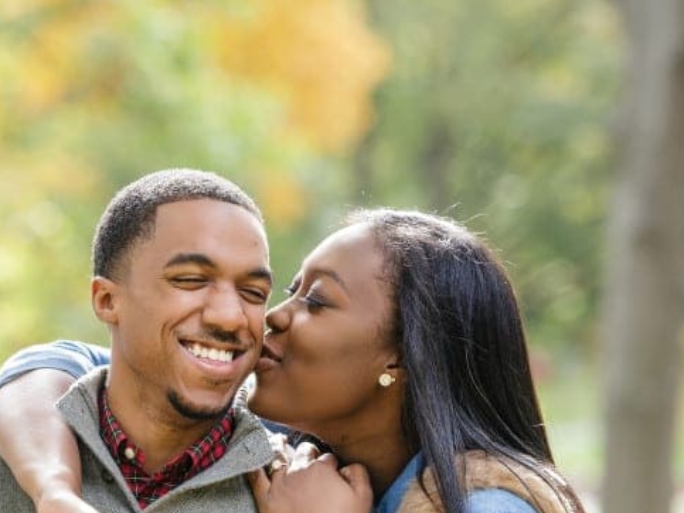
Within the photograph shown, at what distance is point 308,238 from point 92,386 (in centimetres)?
4378

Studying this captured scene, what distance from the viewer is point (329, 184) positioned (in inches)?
1973

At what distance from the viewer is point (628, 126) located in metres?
32.9

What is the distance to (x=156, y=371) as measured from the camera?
23.2 ft

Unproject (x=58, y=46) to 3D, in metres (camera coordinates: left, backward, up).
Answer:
(2.67, -38.93, 1.98)

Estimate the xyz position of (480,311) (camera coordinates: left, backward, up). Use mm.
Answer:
(-252, -7532, -99)

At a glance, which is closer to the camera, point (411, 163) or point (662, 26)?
point (662, 26)

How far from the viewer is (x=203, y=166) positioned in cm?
4135

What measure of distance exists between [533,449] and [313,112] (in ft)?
140

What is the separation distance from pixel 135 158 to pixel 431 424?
3779 centimetres

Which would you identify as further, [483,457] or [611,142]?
[611,142]

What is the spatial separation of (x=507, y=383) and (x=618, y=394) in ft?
83.9

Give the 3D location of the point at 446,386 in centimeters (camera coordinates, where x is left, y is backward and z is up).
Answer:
(-19, -746, -23)

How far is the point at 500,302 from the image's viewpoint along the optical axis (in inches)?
297

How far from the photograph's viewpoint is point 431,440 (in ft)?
24.0

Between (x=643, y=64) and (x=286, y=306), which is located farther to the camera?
(x=643, y=64)

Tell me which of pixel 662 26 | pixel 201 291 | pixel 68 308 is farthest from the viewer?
pixel 68 308

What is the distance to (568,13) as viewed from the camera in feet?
212

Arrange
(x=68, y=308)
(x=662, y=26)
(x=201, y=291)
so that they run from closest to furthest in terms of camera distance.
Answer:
(x=201, y=291) → (x=662, y=26) → (x=68, y=308)

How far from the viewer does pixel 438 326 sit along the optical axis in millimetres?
7467

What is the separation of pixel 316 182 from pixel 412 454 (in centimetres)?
4119

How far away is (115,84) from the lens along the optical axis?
133ft

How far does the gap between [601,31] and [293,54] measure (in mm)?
14837
